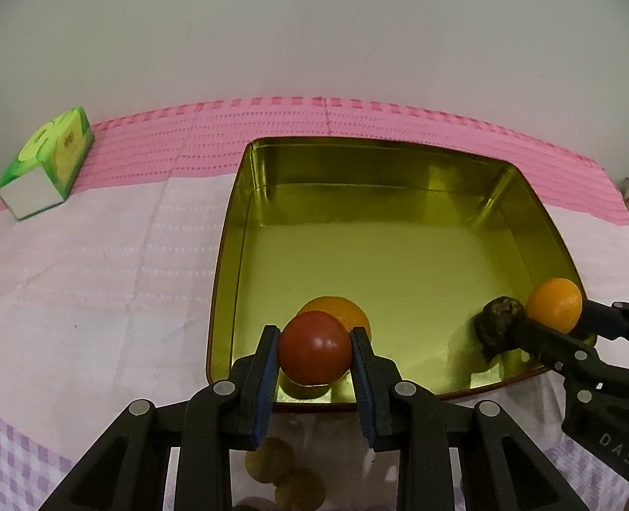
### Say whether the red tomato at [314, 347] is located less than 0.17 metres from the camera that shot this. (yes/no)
Yes

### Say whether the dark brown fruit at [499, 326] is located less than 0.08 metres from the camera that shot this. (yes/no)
No

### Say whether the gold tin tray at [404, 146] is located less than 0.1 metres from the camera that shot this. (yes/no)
No

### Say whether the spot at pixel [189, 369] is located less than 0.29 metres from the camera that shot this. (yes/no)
Yes

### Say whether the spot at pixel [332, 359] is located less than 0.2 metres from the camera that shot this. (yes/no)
Yes

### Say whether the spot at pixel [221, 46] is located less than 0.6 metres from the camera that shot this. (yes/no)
Yes

